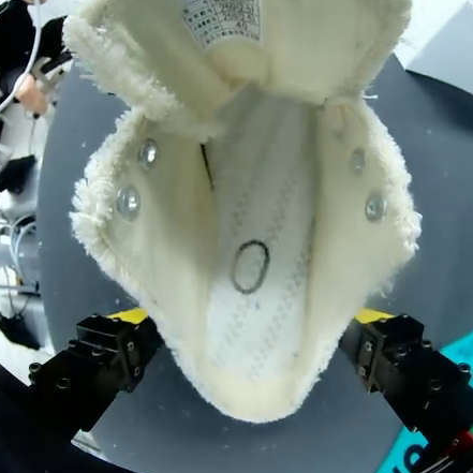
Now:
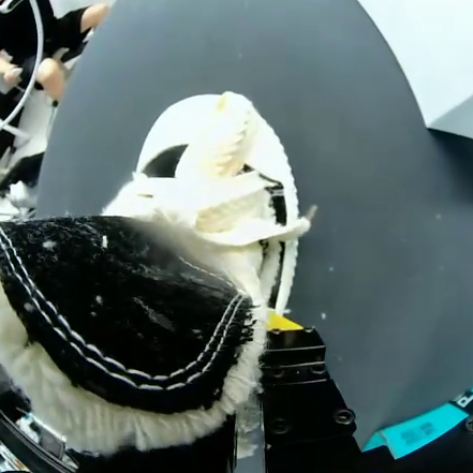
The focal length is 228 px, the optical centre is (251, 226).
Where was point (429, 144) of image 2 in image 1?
[409, 82]
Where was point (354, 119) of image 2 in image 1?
hidden
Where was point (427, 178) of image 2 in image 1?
[412, 105]
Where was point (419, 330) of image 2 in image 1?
[442, 232]
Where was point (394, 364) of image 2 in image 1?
[430, 267]
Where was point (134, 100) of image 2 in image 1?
hidden
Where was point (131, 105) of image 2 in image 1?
hidden
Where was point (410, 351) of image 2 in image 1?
[440, 253]
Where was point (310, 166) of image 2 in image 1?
hidden
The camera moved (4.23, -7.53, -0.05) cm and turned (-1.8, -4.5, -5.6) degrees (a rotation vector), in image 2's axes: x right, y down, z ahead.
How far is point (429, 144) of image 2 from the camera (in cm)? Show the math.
In image 1: (409, 82)
Lens distortion: too large to triangulate
Depth by eye ≈ 15.8 cm
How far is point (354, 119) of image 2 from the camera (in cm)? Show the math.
In image 1: hidden, so can't triangulate
Depth by eye ≈ 15.9 cm
